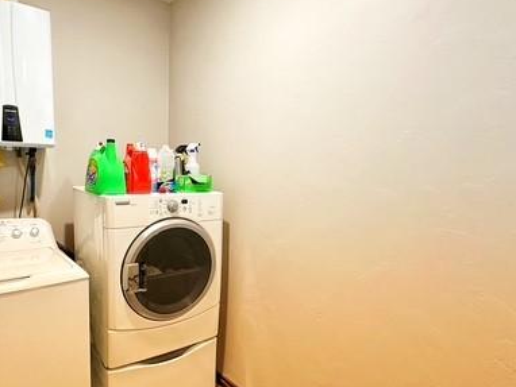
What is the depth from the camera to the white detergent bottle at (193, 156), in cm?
180.2
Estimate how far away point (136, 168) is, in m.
1.60
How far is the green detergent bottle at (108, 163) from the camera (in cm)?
155.8
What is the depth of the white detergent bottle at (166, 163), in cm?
174.3
